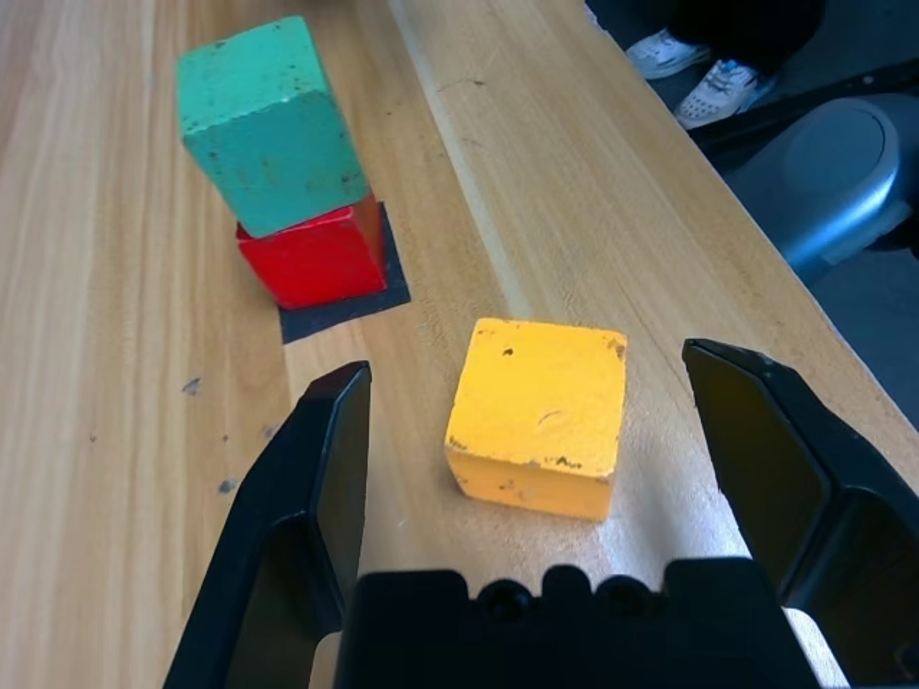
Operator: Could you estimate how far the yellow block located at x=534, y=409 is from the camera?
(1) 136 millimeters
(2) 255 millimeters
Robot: (1)
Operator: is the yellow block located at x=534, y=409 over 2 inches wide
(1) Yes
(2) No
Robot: (2)
